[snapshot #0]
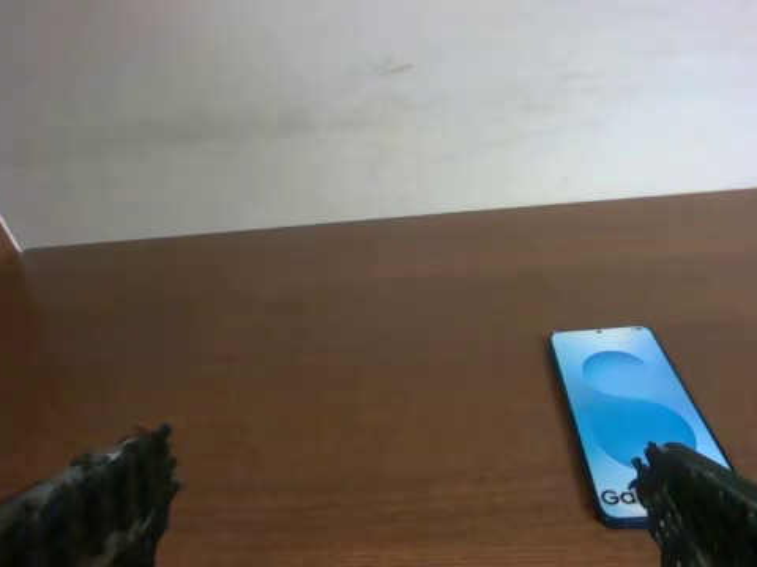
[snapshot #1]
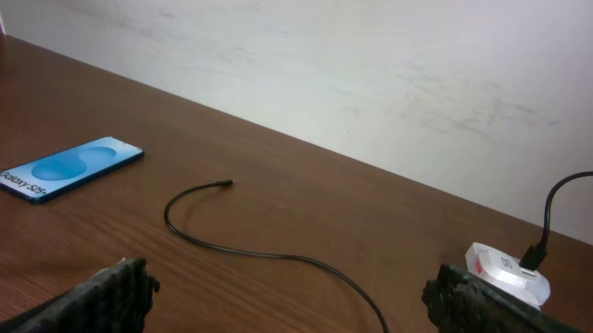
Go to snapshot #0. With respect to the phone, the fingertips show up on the left side of the frame.
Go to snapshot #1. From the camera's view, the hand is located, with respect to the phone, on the right.
